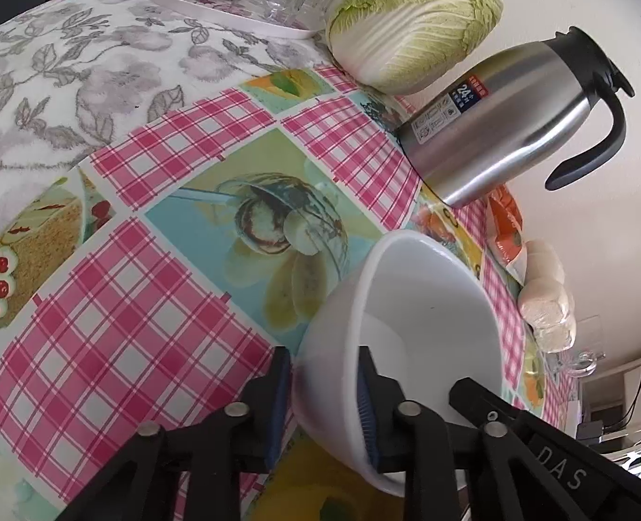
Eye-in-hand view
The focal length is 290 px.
### What distance separates the point at x=384, y=303 from the camera in centimetres?
15.2 centimeters

### What distance separates the point at x=332, y=327 from the camera in centimetres?
9.7 centimeters

### What distance separates the point at x=485, y=342 from the camera in centimetres?
14.1 centimeters

### What distance separates the point at x=397, y=59 from the camera in centimetres?
24.7 centimeters

### What distance separates the point at x=108, y=292 from the camera in centimetres?
9.8 centimeters

